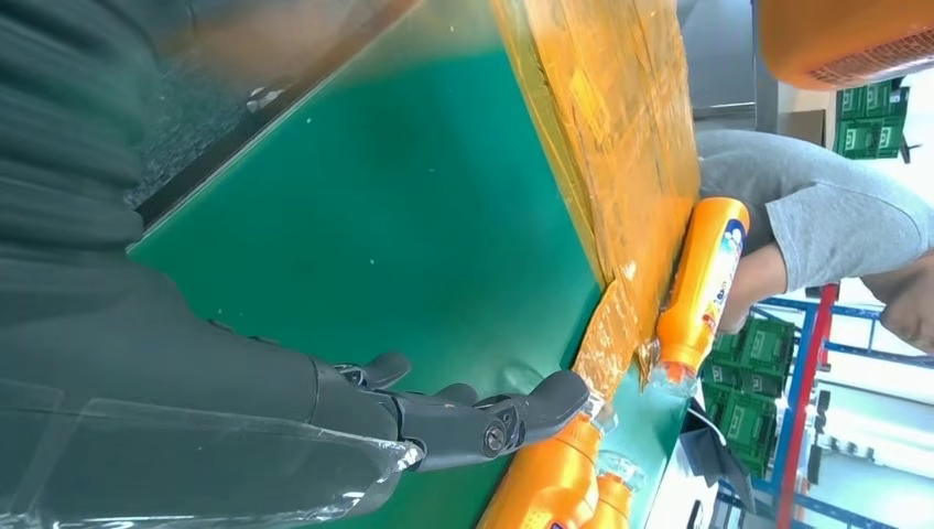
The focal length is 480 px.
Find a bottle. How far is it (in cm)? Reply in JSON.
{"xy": [688, 320], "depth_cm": 60.5}
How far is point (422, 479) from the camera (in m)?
0.330
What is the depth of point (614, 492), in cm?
48.5
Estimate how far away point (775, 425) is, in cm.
231.0
